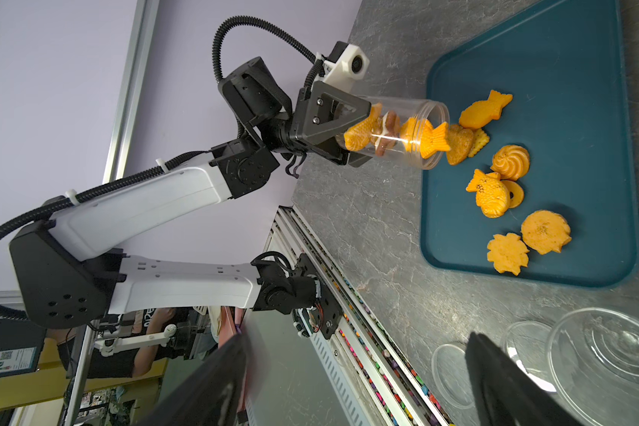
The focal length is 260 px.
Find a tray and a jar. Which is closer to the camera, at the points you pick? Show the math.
Tray: at (549, 56), depth ≈ 29.7 cm
Jar: at (403, 130), depth ≈ 25.2 cm
Depths: 25.2 < 29.7
Closer: jar
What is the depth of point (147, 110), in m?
0.520
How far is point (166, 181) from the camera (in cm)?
30.0
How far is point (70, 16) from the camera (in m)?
0.421
